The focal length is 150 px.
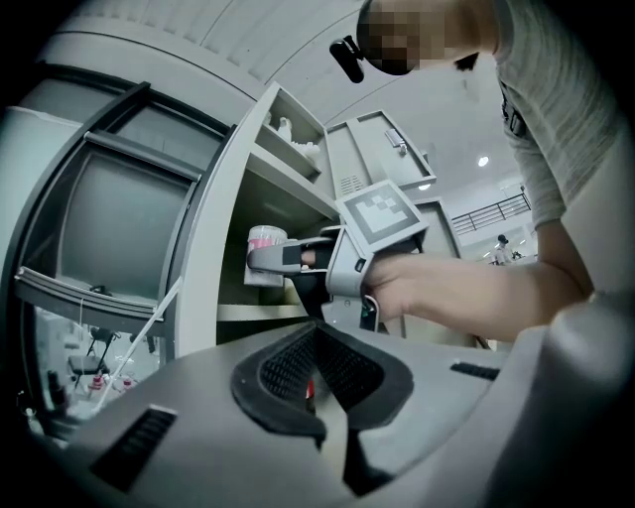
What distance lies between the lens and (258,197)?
29.5 centimetres

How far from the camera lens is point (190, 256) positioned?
103mm

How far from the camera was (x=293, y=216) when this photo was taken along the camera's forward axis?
1.244 ft

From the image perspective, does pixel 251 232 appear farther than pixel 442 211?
No

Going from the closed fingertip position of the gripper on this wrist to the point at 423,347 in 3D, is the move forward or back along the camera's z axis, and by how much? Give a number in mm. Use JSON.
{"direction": "back", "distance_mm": 49}

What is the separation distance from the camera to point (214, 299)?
0.363 feet

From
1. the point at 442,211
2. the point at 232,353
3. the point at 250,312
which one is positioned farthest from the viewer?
the point at 442,211

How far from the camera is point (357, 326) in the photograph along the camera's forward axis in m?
0.117

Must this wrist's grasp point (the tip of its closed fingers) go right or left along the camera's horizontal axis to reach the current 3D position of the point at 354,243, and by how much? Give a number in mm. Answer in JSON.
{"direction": "right", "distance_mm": 22}

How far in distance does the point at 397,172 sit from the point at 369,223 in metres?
0.341

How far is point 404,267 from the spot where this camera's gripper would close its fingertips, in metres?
0.078

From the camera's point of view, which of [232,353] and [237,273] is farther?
[237,273]

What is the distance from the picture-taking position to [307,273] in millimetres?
142

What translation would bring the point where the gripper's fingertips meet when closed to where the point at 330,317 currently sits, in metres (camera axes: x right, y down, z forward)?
(0.005, 0.006, 0.022)

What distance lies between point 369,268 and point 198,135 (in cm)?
156.0

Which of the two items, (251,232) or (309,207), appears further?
(309,207)

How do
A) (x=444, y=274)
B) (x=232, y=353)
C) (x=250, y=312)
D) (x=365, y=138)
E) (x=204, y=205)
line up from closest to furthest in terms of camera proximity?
(x=232, y=353)
(x=444, y=274)
(x=204, y=205)
(x=250, y=312)
(x=365, y=138)

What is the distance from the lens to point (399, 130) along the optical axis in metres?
0.362

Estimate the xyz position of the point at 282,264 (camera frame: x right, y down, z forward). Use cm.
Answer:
(-3.4, 1.1, 14.5)

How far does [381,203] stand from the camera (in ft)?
0.408

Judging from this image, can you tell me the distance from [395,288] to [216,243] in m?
0.166

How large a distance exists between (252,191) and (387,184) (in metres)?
0.253

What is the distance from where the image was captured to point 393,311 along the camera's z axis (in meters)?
0.116

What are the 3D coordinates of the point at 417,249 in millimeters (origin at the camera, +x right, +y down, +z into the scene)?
(102, -3, 135)

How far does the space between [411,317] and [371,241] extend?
0.750 ft

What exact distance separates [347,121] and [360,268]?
2.171 feet

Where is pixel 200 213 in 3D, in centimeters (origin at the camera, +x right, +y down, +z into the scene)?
(-11.1, -3.8, 11.9)
